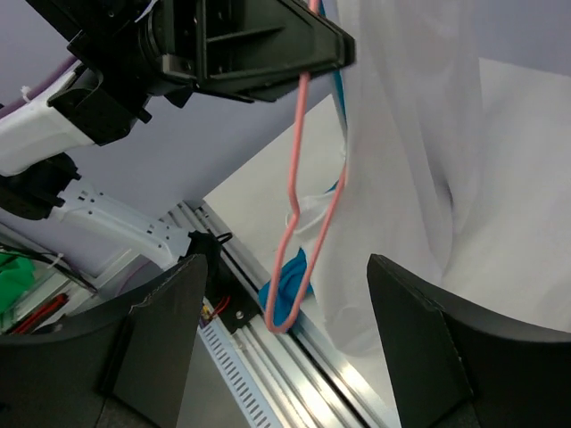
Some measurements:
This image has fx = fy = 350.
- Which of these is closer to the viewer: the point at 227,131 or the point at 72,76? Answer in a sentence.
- The nearer one is the point at 72,76.
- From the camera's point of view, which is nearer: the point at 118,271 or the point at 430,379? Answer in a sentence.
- The point at 430,379 is closer to the camera.
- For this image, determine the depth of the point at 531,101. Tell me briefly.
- Around 68.3 cm.
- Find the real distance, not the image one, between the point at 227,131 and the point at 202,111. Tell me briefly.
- Approximately 8.6 cm.
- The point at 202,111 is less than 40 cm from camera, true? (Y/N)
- N
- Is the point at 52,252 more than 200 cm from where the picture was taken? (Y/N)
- N
